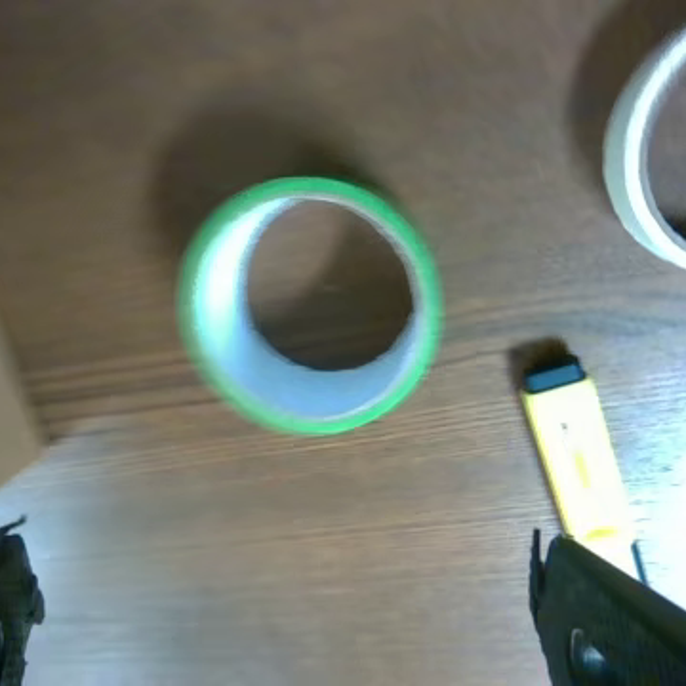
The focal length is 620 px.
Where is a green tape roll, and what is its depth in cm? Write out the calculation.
Position in the image: (296, 399)
Endpoints: (310, 178), (310, 433)
Apparent size = 433 - 178 = 255 px
Actual size ≈ 9.0 cm
Depth = focal length · actual size / apparent size = 620 · 9.0 / 255 = 21.9 cm
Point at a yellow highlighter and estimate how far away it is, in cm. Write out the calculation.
Position in the image: (557, 387)
Endpoints: (552, 484), (616, 465)
Apparent size = √((616 - 552)² + (484 - 465)²) = 67 px
Actual size ≈ 2.5 cm
Depth = focal length · actual size / apparent size = 620 · 2.5 / 67 = 23.1 cm
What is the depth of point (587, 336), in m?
0.244
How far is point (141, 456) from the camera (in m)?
0.303
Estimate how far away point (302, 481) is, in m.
0.289
